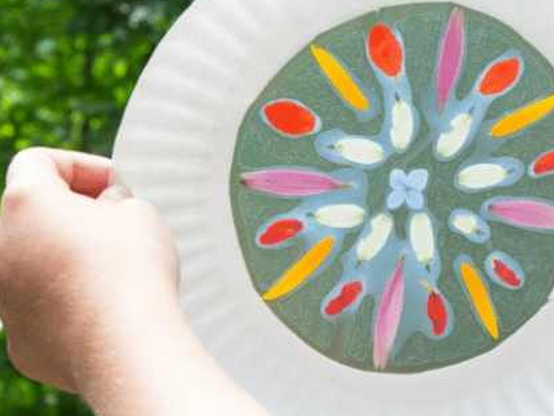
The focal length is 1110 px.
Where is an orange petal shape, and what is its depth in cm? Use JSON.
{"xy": [525, 116], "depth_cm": 44.5}
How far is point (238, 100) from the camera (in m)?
0.42
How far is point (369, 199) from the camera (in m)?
0.45
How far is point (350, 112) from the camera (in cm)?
43.9
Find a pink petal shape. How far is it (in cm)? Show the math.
Position in the image: (387, 317)
Edge pixels: (378, 369), (401, 255)
Apparent span = sqrt((401 - 378)^2 + (369 - 255)^2) = 116 px
Actual span: about 4.7 cm
Depth = focal length * actual span / apparent span = 1110 * 4.7 / 116 = 45.0 cm
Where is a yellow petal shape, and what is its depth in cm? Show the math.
Position in the image: (480, 299)
Edge pixels: (464, 263), (496, 337)
Apparent span = sqrt((496 - 464)^2 + (337 - 263)^2) = 81 px
Actual span: about 3.3 cm
Depth = focal length * actual span / apparent span = 1110 * 3.3 / 81 = 45.2 cm
